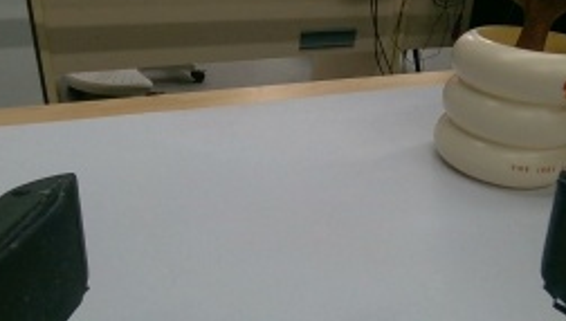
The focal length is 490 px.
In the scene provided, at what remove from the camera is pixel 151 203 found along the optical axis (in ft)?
1.030

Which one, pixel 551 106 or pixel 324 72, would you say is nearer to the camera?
pixel 551 106

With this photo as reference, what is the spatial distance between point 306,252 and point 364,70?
62.33 inches

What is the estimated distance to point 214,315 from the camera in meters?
0.234

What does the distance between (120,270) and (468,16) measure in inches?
71.59

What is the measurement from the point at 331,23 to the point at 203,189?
1416mm

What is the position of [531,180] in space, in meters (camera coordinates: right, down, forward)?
(0.175, 0.014, 0.352)

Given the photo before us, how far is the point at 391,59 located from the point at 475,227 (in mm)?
1548

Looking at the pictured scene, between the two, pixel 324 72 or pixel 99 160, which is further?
pixel 324 72

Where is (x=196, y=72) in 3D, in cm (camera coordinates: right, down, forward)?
(-40.2, -40.5, 224.4)

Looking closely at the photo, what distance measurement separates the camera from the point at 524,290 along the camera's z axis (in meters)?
0.266

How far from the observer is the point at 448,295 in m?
0.258

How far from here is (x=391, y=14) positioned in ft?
5.582

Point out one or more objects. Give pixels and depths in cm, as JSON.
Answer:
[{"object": "cup", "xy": [522, 113], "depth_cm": 33.4}]

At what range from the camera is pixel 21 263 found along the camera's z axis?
6.9 cm

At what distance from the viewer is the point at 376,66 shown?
5.890ft

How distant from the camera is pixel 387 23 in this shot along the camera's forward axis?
1713 mm

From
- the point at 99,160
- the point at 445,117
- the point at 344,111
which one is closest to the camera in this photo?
the point at 99,160
